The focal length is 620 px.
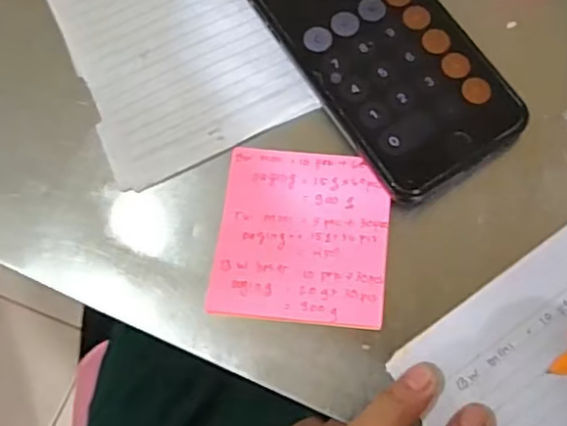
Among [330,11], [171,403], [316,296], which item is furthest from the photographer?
[171,403]

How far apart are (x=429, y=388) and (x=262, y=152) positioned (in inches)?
5.06

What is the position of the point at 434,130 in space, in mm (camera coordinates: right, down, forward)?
(70, -38, 281)

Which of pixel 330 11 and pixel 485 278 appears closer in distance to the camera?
pixel 485 278

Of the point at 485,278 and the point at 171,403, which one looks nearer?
the point at 485,278

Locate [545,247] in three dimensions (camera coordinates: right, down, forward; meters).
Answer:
(0.119, 0.016, 0.270)

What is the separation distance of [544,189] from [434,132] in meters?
0.058

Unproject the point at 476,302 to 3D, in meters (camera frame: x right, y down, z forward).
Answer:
(0.085, 0.039, 0.270)

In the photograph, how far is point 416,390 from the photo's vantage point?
0.837 feet

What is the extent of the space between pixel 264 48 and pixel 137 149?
80 millimetres

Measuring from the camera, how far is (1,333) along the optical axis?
1071mm

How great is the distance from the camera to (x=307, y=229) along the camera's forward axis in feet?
0.928

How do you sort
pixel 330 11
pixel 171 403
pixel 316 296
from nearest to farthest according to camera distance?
1. pixel 316 296
2. pixel 330 11
3. pixel 171 403

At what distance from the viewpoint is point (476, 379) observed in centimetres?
26.3

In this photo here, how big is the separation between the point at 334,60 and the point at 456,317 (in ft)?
0.436

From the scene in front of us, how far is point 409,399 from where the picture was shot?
9.96 inches

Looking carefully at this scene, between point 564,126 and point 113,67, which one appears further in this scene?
point 113,67

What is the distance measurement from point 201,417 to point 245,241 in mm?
217

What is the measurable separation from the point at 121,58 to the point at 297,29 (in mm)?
89

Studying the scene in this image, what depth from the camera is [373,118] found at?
284mm

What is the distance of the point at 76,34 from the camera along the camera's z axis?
319mm

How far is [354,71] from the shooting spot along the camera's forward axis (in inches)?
11.48

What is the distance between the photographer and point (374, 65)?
292 millimetres
